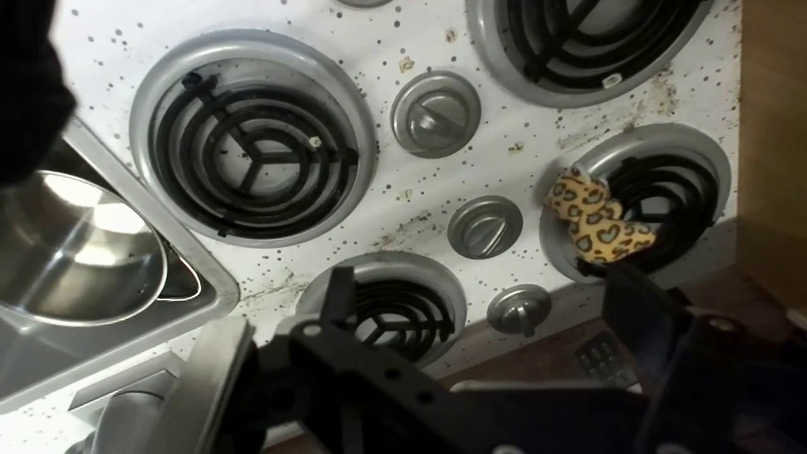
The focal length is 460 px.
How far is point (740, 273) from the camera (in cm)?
38.0
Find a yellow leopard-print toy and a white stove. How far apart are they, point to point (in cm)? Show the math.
Yellow leopard-print toy: at (596, 218), depth ~ 27.5 cm
White stove: at (536, 132), depth ~ 28.9 cm
Difference across the image ~ 6.3 cm
Depth difference = 28.9 - 27.5 = 1.4 cm
Distance = sqrt(difference across the image**2 + depth difference**2) = sqrt(6.3**2 + 1.4**2) = 6.5 cm
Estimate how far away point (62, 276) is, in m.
0.33
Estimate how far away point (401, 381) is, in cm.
8.8
